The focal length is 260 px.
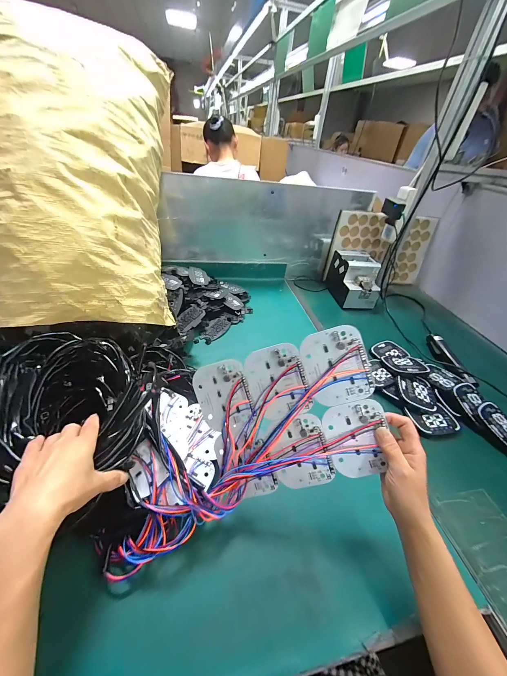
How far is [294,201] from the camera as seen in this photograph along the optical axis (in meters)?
1.270

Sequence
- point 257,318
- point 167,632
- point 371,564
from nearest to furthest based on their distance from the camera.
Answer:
point 167,632
point 371,564
point 257,318

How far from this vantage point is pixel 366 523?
385 millimetres

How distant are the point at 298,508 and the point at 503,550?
32.4 cm

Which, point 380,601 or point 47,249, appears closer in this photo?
point 380,601

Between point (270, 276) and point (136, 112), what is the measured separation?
622 mm

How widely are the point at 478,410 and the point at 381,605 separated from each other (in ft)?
1.511

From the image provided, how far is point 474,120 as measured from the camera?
759mm

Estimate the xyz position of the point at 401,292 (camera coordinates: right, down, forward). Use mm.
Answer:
(616, -190, 1078)

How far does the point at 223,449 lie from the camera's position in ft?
1.288

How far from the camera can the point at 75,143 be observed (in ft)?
1.545

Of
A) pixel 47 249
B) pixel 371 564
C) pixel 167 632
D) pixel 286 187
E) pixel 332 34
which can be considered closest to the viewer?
pixel 167 632

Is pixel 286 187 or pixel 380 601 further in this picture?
pixel 286 187

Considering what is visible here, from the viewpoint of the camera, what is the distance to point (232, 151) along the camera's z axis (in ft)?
4.650

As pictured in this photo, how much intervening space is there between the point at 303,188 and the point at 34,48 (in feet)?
3.193

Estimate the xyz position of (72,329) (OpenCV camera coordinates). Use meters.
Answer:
(-0.333, -0.015, 0.477)

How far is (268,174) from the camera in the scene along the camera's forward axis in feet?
6.849

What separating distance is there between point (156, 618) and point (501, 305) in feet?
5.004

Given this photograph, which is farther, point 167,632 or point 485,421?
point 485,421

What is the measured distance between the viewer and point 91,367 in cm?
43.7

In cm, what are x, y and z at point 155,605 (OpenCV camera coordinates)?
(-12.3, 33.5, 32.4)

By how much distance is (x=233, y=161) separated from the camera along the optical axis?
1413 mm

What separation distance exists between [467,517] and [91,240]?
80.4cm
